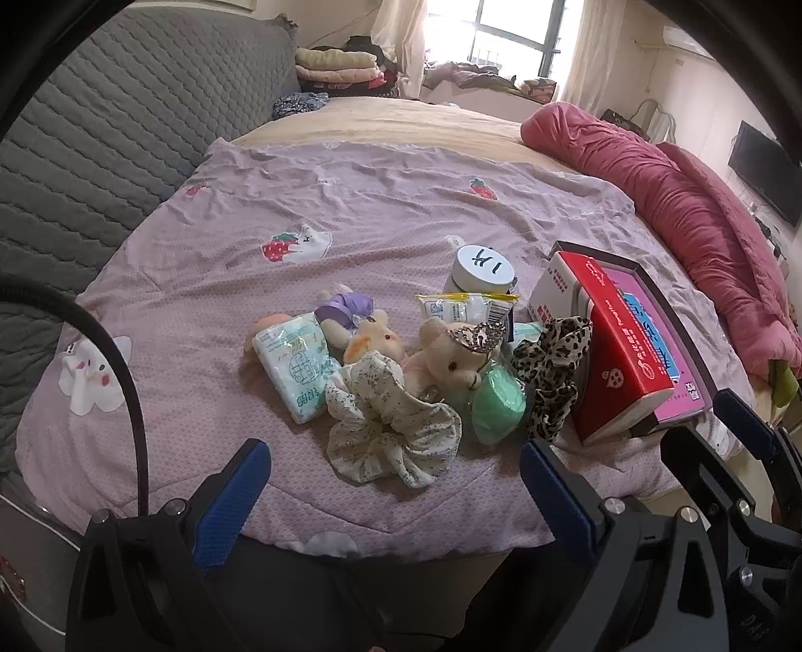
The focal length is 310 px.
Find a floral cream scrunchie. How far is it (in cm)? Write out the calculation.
Location: (388, 431)
Endpoints: (326, 383), (437, 477)
Span in pixels = √((437 - 326)² + (477 - 383)²) = 145 px
True span ≈ 10.4 cm
Distance = focal length × true span / span in pixels = 310 × 10.4 / 145 = 22.2 cm
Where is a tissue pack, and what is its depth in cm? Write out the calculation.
Location: (296, 371)
Endpoints: (279, 325), (325, 409)
Span in pixels = √((325 - 279)² + (409 - 325)²) = 96 px
True span ≈ 7.4 cm
Distance = focal length × true span / span in pixels = 310 × 7.4 / 96 = 23.9 cm
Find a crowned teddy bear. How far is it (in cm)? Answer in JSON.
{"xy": [451, 361], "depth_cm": 18.5}
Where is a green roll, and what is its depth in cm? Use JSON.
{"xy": [498, 406], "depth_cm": 20.9}
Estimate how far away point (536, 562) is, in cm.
26.2
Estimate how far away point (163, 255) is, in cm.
32.7
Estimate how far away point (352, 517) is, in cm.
20.2
